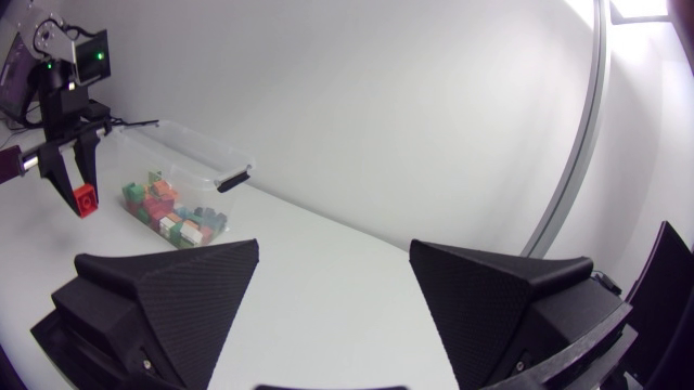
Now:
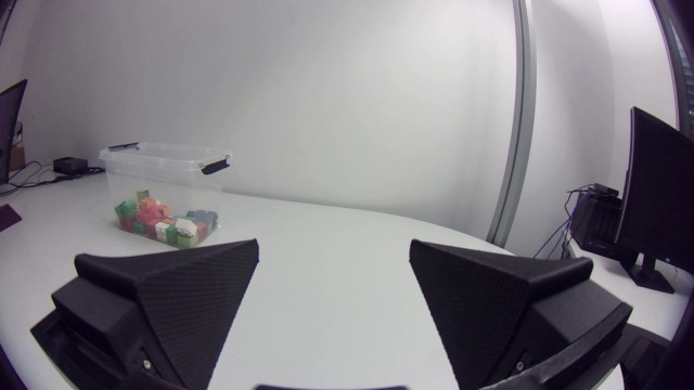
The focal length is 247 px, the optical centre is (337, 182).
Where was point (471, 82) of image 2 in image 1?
[522, 138]
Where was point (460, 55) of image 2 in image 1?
[520, 106]
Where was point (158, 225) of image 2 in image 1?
[163, 221]
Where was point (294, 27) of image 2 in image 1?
[355, 27]
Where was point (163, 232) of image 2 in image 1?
[166, 230]
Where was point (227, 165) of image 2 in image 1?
[247, 177]
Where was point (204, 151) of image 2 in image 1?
[225, 150]
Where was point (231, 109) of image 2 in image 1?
[267, 99]
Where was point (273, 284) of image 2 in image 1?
[267, 317]
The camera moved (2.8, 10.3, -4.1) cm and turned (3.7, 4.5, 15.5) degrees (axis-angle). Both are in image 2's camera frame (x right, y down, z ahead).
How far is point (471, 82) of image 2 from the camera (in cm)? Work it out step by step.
In image 1: (522, 138)
Lens distortion: too large to triangulate
Estimated depth: about 74.9 cm
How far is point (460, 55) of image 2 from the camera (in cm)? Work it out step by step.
In image 1: (520, 106)
Lens distortion: too large to triangulate
Estimated depth: about 72.5 cm
